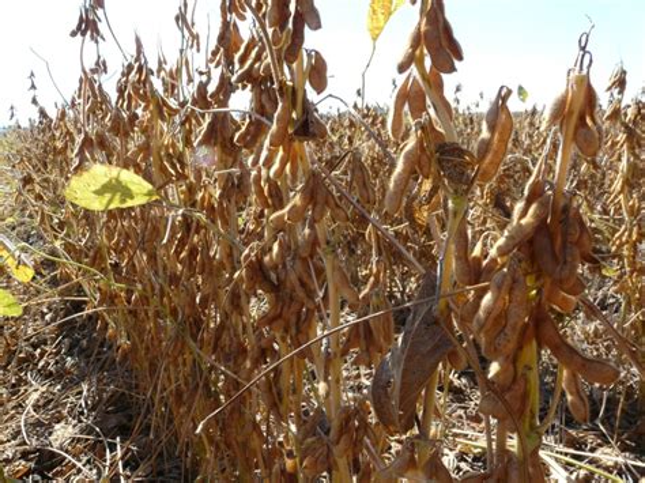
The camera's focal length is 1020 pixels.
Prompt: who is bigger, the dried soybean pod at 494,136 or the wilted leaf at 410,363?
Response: The wilted leaf.

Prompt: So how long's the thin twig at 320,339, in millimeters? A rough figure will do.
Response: 172 millimeters.

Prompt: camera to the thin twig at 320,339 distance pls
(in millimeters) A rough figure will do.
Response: 567 millimeters.

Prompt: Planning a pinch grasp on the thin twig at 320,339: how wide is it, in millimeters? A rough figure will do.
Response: 2 millimeters.

